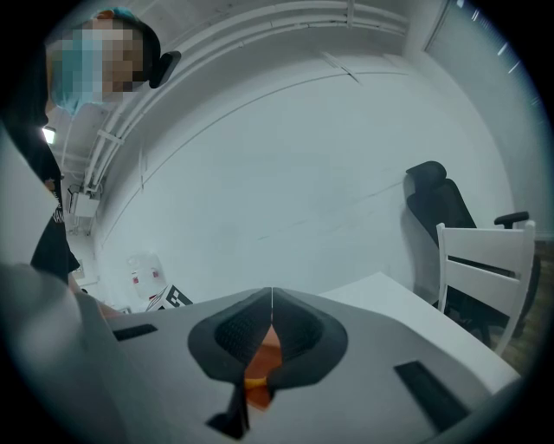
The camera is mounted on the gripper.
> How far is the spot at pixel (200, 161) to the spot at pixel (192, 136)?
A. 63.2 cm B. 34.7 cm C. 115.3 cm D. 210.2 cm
B
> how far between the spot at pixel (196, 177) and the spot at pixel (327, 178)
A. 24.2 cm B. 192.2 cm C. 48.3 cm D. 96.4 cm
D
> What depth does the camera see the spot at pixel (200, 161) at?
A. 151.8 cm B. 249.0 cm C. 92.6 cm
C
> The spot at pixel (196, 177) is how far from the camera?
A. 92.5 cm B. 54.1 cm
A
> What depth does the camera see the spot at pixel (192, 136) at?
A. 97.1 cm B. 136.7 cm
A
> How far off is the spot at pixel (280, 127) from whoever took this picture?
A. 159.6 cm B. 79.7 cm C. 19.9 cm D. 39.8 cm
B
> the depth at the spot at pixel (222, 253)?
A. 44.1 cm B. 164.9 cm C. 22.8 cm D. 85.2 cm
D
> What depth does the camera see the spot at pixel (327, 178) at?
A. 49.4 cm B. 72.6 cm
B
